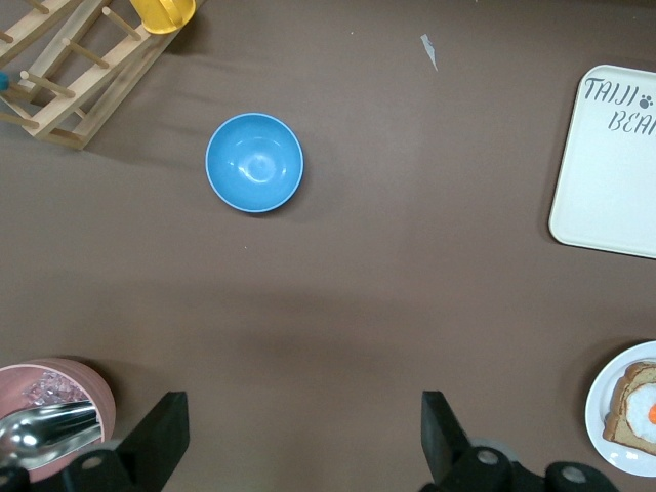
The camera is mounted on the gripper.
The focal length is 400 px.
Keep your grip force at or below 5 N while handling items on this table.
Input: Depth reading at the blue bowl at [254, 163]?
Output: Somewhere near 579 millimetres.
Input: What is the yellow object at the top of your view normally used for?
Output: Holding drinks
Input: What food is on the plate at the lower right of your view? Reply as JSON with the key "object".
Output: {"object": "slice of bread with a fried egg"}
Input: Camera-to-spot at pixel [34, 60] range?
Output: 578 millimetres from the camera.
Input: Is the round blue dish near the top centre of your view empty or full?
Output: Empty
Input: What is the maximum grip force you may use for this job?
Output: The maximum grip force is 5 N.
